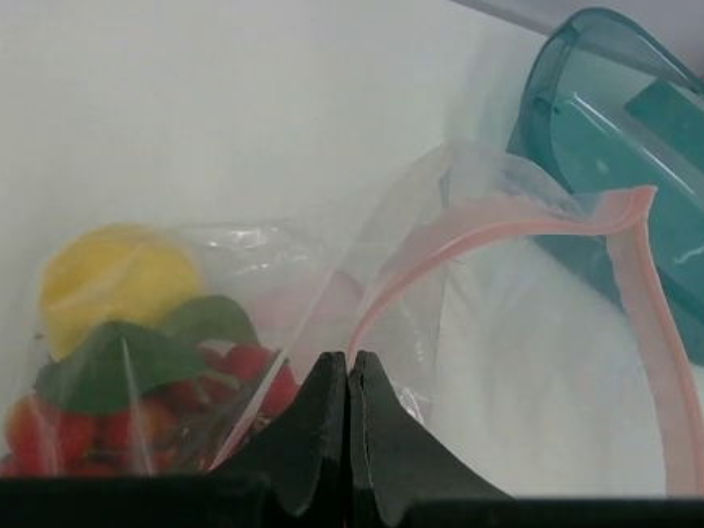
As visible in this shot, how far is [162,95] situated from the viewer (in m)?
0.451

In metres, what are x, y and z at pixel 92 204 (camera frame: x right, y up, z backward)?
(-0.165, 0.038, -0.401)

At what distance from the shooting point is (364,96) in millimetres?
537

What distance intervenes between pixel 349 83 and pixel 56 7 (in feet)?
0.738

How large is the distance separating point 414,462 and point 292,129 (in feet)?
1.420

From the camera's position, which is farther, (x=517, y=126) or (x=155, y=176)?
(x=517, y=126)

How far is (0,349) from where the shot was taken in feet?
1.147

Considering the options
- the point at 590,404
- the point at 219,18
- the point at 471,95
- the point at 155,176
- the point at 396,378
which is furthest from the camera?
the point at 471,95

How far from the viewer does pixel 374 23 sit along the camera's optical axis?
57.3 cm

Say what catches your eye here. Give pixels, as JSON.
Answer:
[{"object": "yellow lemon", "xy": [118, 279]}]

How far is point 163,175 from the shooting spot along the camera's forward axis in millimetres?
431

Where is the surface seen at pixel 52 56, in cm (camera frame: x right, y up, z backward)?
(-19.9, 13.8, -42.3)

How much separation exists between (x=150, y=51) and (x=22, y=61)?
3.40 inches

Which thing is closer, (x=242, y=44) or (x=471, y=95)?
(x=242, y=44)

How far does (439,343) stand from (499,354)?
0.059 meters

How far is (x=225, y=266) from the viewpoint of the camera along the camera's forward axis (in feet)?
1.400

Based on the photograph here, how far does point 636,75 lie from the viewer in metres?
0.636

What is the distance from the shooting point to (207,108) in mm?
464
